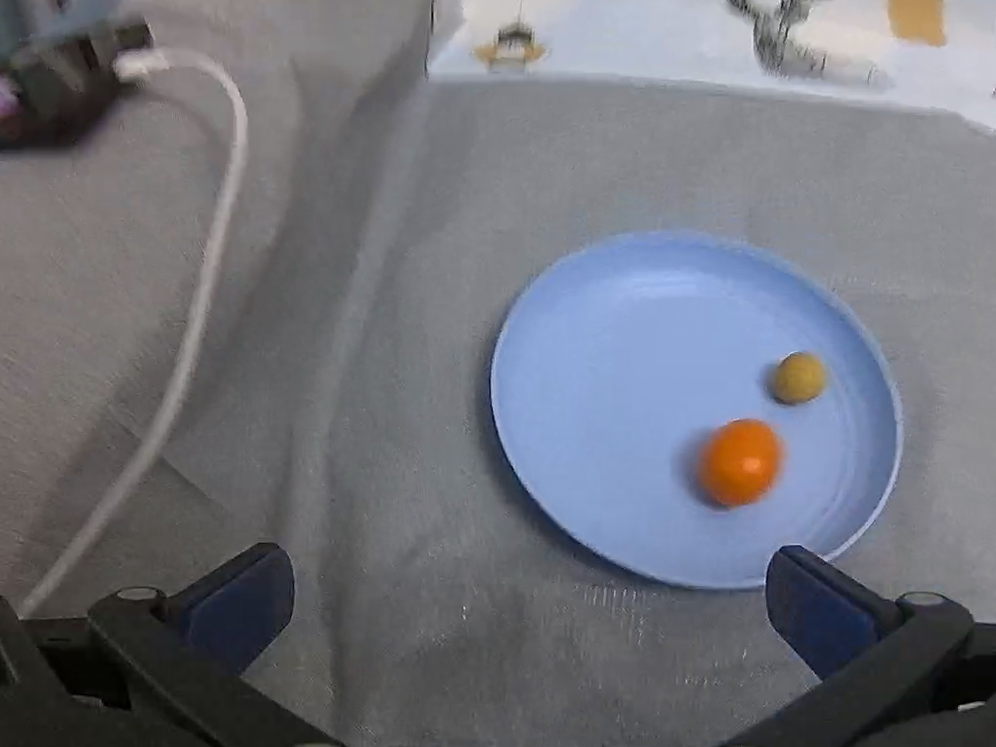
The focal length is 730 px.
Prompt: Suppose a robot drags the orange fruit at (742,457) a little to the right. Relative to the image, is that away from the centre or toward the centre?
A. away from the centre
B. toward the centre
Response: A. away from the centre

Prompt: Say the small greenish-brown fruit at (801,377) is blown rightward. Does it drift toward the middle or the edge of the image?
A. the middle
B. the edge
Response: B. the edge

Prompt: Suppose you stand behind the camera facing the same way. Which shoulder, left or right, is the small greenish-brown fruit at (801,377) farther from?
A. left
B. right
Response: A. left

